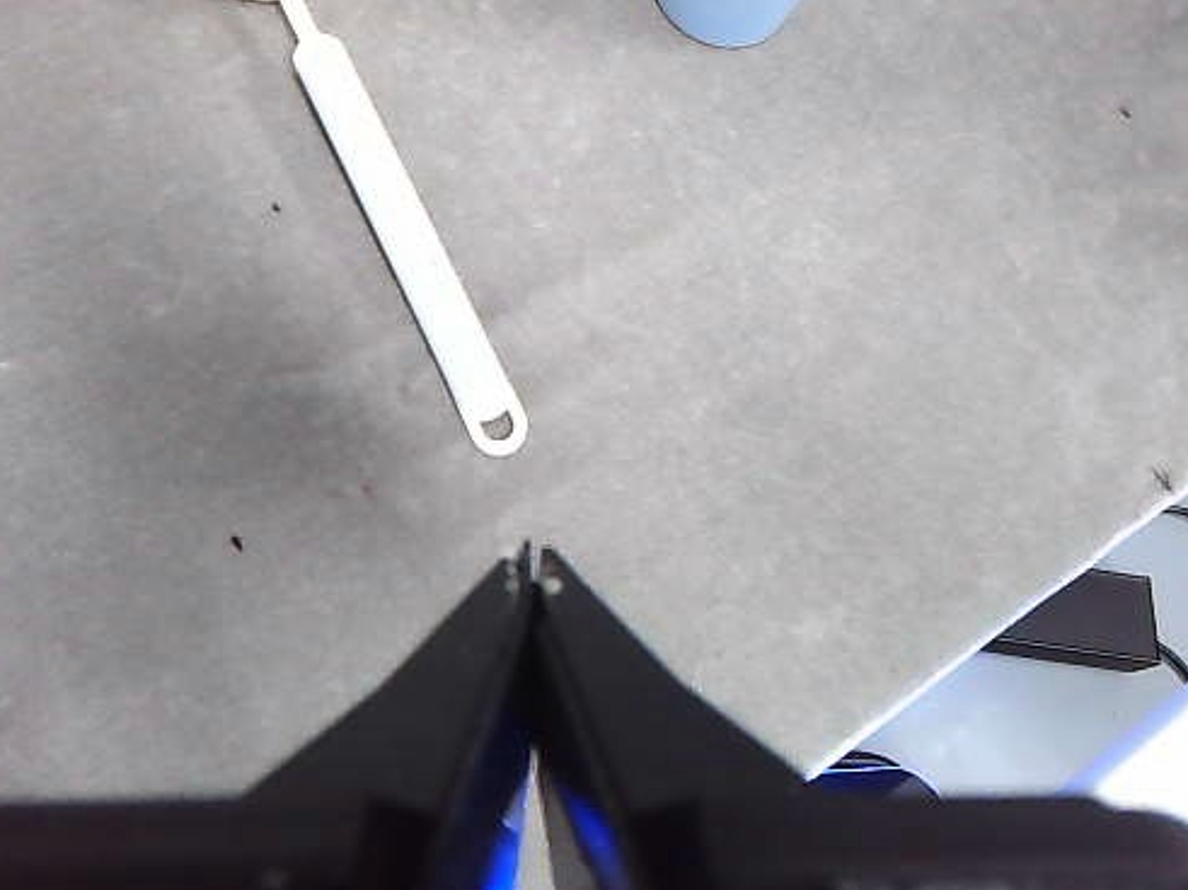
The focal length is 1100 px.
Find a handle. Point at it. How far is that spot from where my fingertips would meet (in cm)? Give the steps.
Where the fingertips would meet: pixel (530, 586), depth ≈ 13.3 cm
Handle: pixel (489, 405), depth ≈ 36.3 cm
Forward = object depth - fingertip depth = 36.3 - 13.3 = 23.0 cm
Right of the fingertips ≈ -1.4 cm
Down from the fingertips ≈ -1.3 cm
Distance = √(forward² + right² + down²) = √(23.0² + (-1.4)² + (-1.3)²) = 23.1 cm
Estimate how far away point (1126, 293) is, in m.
0.419
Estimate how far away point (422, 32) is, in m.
0.425
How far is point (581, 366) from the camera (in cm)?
37.7
